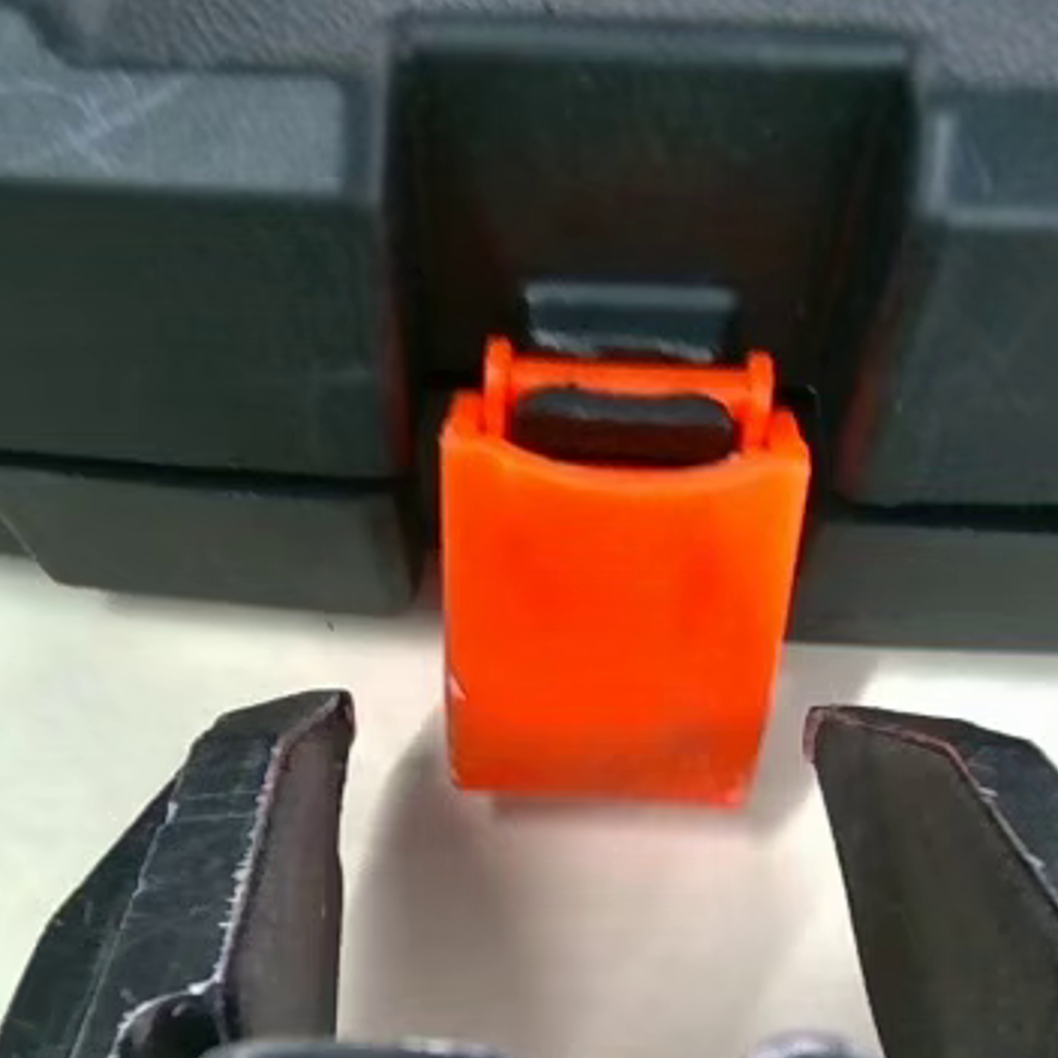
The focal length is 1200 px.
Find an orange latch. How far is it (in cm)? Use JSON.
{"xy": [623, 602], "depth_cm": 9.4}
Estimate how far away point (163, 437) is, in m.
0.099
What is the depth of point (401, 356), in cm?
9.2
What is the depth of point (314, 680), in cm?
13.0
